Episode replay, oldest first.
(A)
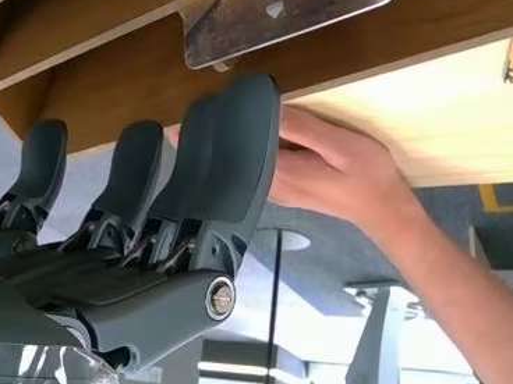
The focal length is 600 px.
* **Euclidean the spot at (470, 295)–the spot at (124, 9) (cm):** 38
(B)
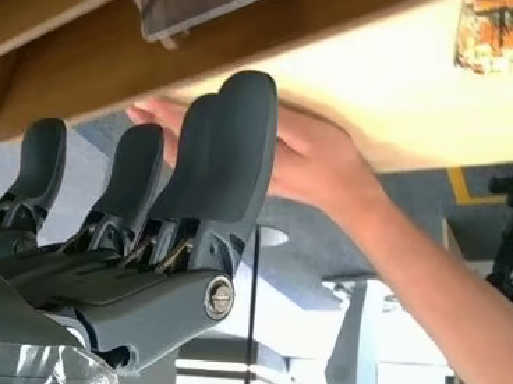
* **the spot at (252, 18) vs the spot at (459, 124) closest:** spot at (252, 18)
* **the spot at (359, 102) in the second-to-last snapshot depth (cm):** 39
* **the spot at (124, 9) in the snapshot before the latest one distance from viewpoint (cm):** 16
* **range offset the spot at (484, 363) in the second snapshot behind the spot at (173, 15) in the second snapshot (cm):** 35
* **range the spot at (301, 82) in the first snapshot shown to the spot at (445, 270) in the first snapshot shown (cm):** 34
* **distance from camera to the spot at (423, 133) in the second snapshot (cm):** 44
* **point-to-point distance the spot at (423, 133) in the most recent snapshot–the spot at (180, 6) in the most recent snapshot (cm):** 33
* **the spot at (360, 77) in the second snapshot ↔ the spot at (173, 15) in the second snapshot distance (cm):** 26
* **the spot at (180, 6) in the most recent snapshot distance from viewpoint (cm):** 15
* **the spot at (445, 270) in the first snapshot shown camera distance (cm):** 46
